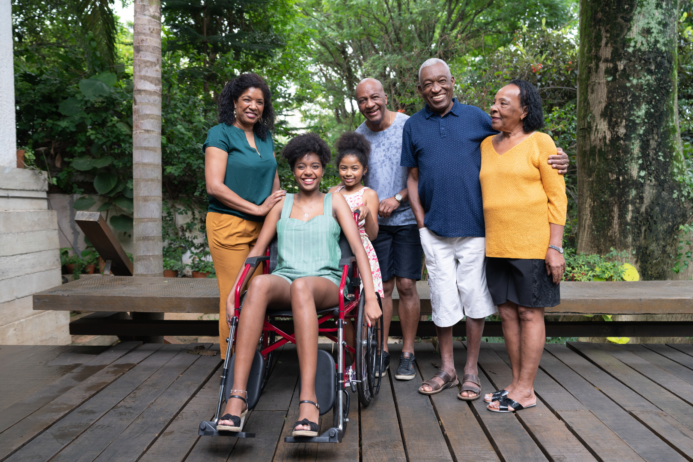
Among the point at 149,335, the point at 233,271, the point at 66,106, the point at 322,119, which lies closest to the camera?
the point at 233,271

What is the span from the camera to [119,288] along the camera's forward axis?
10.6ft

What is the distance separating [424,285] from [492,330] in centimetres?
58

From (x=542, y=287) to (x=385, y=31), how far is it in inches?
370

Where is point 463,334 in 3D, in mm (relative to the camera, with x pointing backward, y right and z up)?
(-3623, 898, -795)

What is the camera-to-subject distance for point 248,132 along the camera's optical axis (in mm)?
2719

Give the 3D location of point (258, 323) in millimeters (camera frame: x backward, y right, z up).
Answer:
(-2074, -385, -406)

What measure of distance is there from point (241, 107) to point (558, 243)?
71.1 inches

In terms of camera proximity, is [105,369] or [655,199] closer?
[105,369]

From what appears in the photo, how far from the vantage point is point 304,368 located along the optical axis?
2.00 meters

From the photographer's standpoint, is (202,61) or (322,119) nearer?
(202,61)

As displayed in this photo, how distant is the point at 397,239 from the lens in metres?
2.85

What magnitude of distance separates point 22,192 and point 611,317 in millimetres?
5240

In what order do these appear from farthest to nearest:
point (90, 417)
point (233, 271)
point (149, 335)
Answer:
point (149, 335)
point (233, 271)
point (90, 417)

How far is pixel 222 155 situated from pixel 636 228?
342cm

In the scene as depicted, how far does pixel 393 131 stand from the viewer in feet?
9.44

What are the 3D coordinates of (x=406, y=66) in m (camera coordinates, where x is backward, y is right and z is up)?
(-9.07, 1.15, 3.15)

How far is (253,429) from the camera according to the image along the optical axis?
84.8 inches

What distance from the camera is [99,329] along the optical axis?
3.47 metres

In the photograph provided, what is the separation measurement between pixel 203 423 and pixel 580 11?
4.50 m

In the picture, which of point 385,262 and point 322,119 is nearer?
point 385,262

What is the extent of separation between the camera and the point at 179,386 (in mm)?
2680

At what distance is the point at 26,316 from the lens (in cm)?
426
